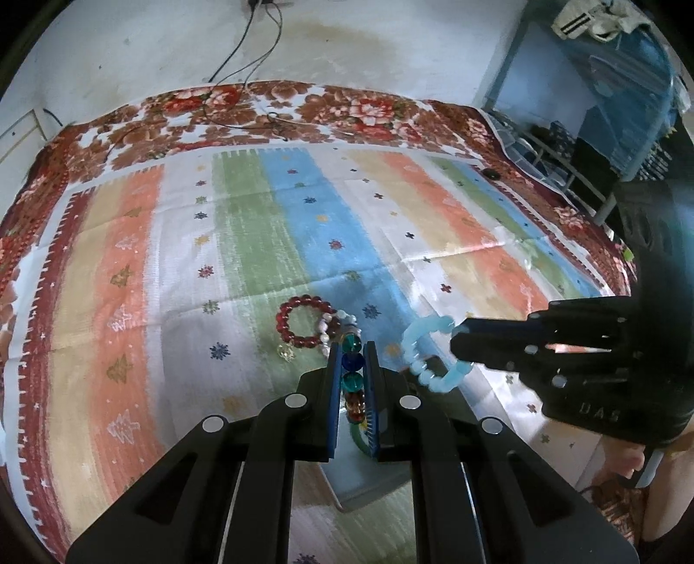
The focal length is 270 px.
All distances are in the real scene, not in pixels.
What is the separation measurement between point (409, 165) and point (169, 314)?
666 millimetres

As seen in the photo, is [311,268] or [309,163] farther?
[309,163]

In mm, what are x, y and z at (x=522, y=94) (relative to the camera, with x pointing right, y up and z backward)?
(1006, 1130, -1007)

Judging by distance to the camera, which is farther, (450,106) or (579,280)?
(450,106)

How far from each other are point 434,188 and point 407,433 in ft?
2.116

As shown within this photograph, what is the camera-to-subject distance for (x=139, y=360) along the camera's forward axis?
0.218 metres

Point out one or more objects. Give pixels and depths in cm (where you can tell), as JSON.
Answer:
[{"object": "floral blanket", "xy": [242, 108], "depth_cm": 66.1}, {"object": "metal shelf rack", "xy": [576, 173]}, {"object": "striped cloth", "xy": [260, 243], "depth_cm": 36.6}, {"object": "multicoloured bead bracelet", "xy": [351, 373]}, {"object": "dark red bead bracelet", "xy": [304, 323]}]

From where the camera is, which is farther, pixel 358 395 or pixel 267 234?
pixel 267 234

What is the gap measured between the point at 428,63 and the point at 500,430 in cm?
134.2

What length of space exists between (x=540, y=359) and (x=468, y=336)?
46 millimetres

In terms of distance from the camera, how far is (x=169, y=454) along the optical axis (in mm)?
49

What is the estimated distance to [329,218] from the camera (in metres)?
0.433

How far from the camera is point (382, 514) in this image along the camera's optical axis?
7.30 inches

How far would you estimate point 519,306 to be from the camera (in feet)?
1.356

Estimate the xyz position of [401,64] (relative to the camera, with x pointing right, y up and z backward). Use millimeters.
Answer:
(214, 950, -829)

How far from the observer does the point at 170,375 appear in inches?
8.72

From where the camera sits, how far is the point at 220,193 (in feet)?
1.375

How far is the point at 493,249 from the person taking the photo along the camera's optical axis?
0.506 metres
